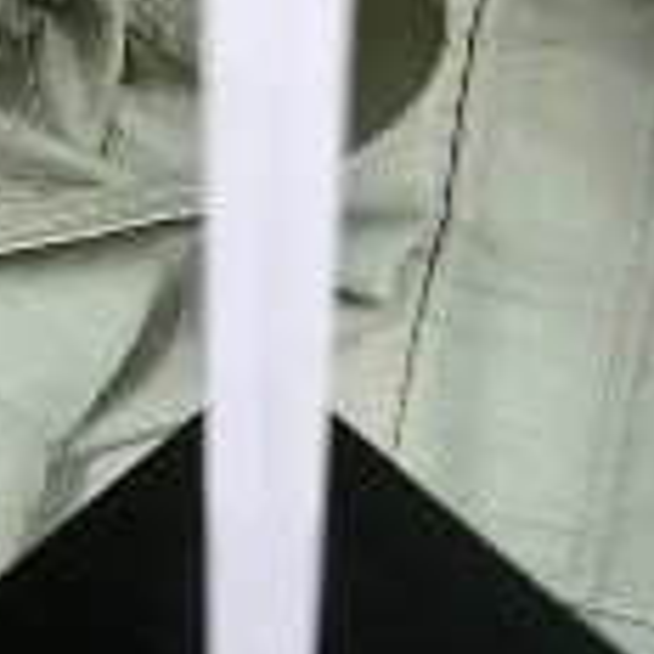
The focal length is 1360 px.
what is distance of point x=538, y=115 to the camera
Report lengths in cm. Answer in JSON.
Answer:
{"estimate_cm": 30.5}
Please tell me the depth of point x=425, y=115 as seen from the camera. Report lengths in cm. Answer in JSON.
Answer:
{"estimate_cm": 27.1}
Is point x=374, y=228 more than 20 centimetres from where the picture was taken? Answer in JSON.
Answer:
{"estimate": true}
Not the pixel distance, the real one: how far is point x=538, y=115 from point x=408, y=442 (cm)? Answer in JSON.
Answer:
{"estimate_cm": 7.9}
